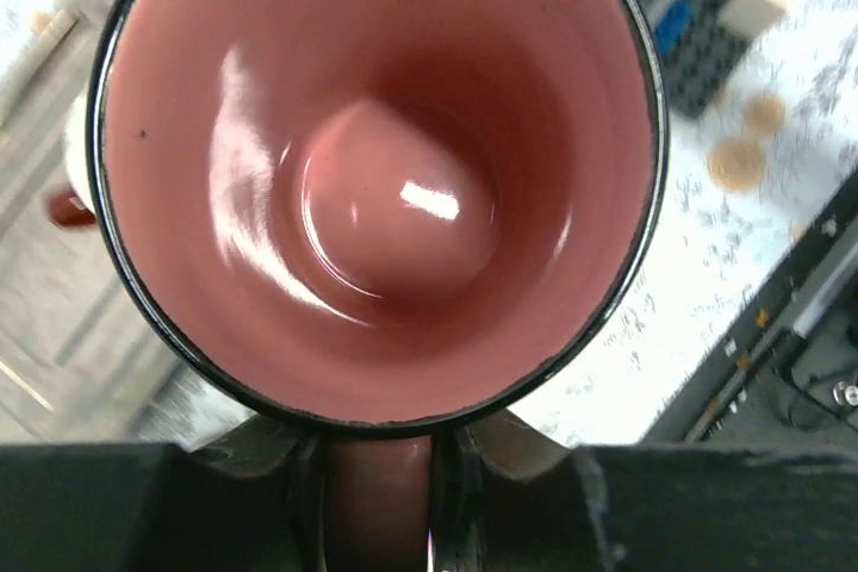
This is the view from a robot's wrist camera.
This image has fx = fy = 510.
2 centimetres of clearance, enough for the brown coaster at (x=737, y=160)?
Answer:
nope
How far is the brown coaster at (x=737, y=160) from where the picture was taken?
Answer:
around 36.0 centimetres
